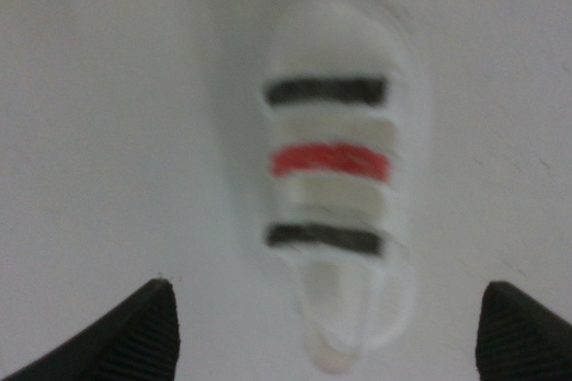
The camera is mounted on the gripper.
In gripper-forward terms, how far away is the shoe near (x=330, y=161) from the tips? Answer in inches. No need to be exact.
2
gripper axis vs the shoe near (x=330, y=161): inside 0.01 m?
no
